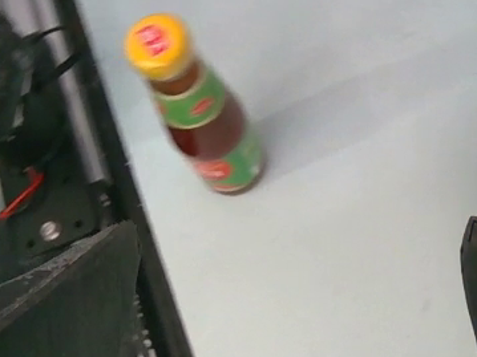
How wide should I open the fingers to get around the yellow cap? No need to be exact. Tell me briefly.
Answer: The yellow cap: about 32 mm.
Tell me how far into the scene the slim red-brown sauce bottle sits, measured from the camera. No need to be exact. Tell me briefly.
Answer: Roughly 324 mm.
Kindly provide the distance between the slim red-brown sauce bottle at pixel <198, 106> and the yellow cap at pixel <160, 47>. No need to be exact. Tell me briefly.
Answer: roughly 49 mm
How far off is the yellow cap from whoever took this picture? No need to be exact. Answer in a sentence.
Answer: That's 284 mm.
